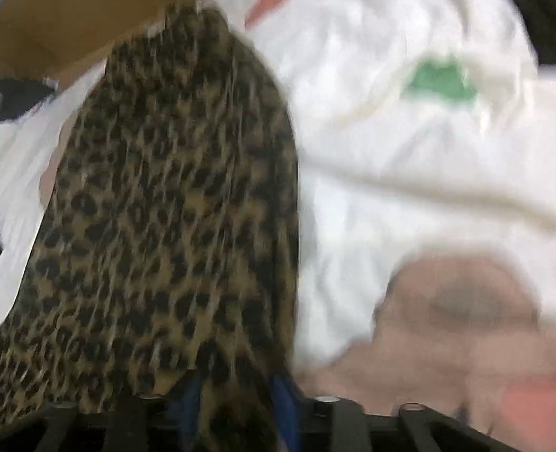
(1) Say the depth of point column 419, row 323. (in inches) Just the number.
Solution: 6.9
(2) Compare point column 435, row 215 with point column 213, row 33: which one is closer to the camera?
Solution: point column 435, row 215
(3) For this image, determine the depth of point column 175, row 107. (in inches) Just the number.
Solution: 13.4
(4) How much distance separates the camera from point column 445, row 193 in inches? Just the number.
Solution: 7.7
(5) Say how far point column 435, row 215 is from point column 213, row 33. (in inches) Just the number.
Solution: 10.1
(6) Is point column 169, row 60 less than 31 inches from the camera? Yes or no?
Solution: yes
